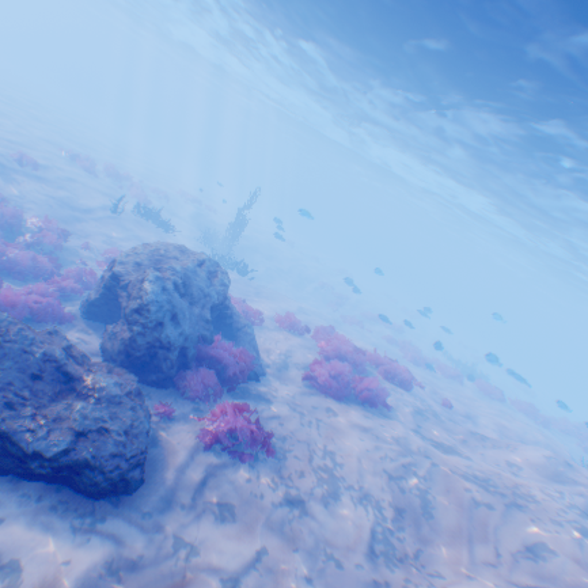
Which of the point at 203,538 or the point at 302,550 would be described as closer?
the point at 203,538

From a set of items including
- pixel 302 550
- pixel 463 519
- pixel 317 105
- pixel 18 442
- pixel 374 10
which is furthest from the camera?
pixel 317 105

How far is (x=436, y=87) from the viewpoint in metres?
20.1

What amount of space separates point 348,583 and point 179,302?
602 cm

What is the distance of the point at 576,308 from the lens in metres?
75.9

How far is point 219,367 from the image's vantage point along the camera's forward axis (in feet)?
34.5

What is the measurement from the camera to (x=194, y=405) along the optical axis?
8953mm

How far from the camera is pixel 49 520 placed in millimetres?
5549

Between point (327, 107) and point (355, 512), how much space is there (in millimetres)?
34134

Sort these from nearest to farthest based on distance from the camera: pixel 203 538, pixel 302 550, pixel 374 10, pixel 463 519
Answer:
pixel 203 538
pixel 302 550
pixel 463 519
pixel 374 10

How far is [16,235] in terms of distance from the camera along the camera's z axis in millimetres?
14645

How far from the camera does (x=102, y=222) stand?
66.3 feet

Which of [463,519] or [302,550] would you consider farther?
[463,519]

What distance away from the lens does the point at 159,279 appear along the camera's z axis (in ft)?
30.6

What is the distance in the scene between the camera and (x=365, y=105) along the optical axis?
29184mm

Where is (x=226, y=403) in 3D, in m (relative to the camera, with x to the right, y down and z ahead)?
(-1.36, 2.11, 8.46)

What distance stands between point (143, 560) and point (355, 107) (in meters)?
31.4

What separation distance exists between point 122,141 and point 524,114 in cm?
4302

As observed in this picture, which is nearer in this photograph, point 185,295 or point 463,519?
point 463,519

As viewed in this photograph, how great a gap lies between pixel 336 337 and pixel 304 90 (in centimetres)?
2544

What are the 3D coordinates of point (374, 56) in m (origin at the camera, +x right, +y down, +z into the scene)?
(3.68, -11.28, 20.47)

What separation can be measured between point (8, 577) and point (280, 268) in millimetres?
34365

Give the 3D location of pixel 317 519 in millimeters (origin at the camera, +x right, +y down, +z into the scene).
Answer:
(337, 3828, 7743)
